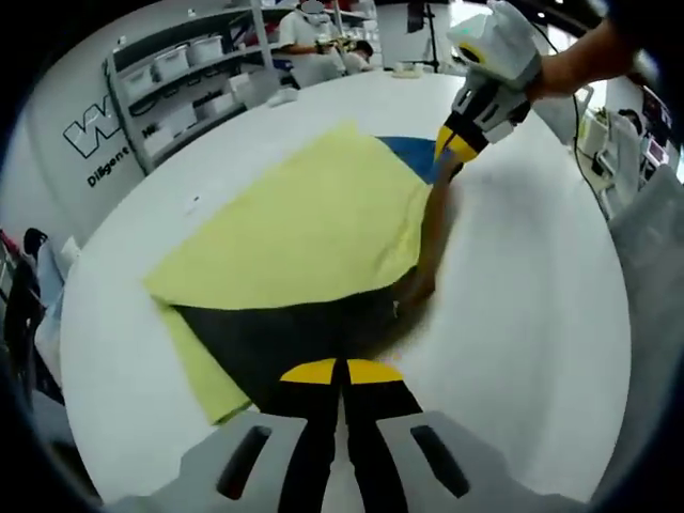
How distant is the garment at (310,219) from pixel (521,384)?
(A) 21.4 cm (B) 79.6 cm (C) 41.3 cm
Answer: A
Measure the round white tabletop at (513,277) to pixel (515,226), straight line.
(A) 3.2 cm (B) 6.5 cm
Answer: B
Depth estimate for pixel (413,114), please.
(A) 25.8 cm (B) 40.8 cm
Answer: B
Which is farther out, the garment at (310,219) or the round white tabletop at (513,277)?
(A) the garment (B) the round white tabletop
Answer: A
